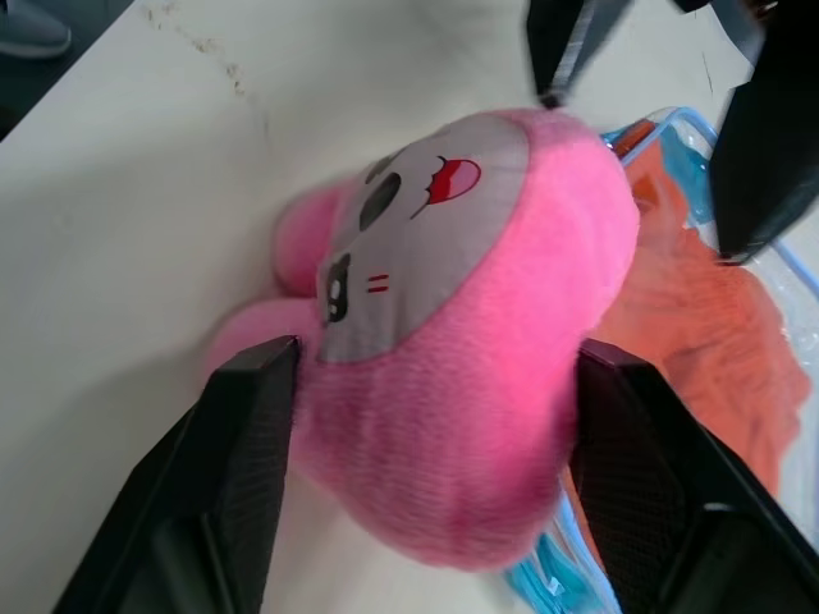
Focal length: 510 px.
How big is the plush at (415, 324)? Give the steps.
Real size ≈ 8.1 cm
Edges: (354, 518), (482, 113)
Apparent size = √((482 − 354)² + (518 − 113)²) = 425 px
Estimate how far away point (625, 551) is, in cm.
7.2
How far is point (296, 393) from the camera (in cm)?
9.5
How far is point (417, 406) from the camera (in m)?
0.08
